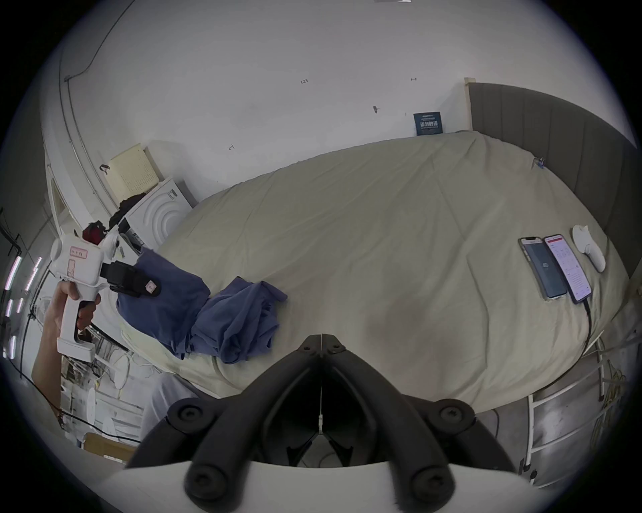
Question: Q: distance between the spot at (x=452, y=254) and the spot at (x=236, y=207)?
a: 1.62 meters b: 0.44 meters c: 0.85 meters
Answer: c: 0.85 meters

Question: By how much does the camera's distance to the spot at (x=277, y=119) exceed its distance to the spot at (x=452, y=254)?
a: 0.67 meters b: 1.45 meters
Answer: a: 0.67 meters

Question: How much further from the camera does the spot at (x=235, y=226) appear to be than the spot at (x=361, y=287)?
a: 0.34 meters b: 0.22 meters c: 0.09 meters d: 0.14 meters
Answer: a: 0.34 meters

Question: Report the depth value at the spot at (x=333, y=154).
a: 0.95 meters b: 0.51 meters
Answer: a: 0.95 meters

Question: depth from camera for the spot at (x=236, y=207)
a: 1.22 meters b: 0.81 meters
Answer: b: 0.81 meters

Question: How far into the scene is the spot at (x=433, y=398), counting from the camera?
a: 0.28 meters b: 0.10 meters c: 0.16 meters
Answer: c: 0.16 meters

